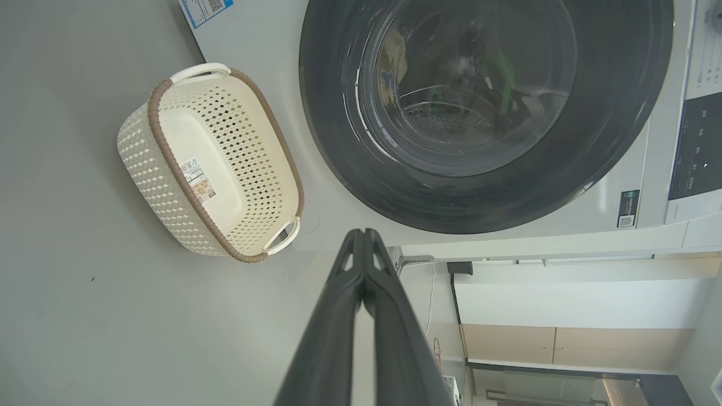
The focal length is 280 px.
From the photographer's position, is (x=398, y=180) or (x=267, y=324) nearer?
(x=398, y=180)

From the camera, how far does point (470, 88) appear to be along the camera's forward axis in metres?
0.42

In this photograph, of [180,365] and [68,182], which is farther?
[180,365]

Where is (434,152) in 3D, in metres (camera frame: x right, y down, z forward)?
(0.130, -0.077, 0.478)

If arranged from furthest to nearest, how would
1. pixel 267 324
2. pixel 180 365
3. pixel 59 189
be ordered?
pixel 267 324 → pixel 180 365 → pixel 59 189

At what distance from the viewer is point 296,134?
19.97 inches

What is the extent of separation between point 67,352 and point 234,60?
0.48 meters

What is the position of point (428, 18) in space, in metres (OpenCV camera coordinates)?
(0.101, -0.262, 0.395)

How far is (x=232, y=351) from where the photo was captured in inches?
20.65

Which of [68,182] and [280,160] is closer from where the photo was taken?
[68,182]

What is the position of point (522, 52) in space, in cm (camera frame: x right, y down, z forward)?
(22.7, -20.3, 37.5)

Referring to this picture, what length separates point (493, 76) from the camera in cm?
40.4

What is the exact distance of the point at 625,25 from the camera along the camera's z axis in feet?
0.98

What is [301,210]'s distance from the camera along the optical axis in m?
0.54

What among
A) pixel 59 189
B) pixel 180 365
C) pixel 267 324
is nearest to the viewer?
pixel 59 189

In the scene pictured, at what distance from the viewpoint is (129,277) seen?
15.17 inches

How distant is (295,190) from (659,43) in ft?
1.83

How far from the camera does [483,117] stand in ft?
1.42

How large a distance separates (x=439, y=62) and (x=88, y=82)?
513 mm

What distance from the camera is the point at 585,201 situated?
1.367ft

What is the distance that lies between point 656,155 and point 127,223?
2.507 ft

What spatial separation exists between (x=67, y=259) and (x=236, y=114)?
31.4 centimetres

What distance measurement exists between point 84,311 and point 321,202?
38.3 centimetres
